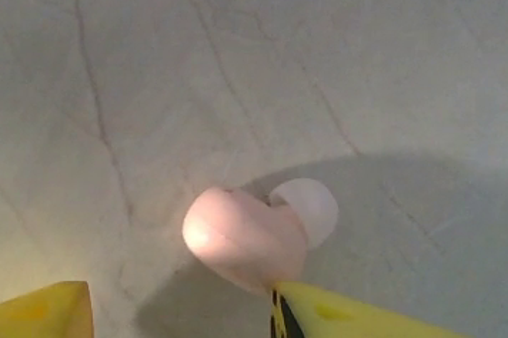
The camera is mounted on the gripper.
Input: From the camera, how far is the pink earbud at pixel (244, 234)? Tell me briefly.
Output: I'd say 0.09 m.
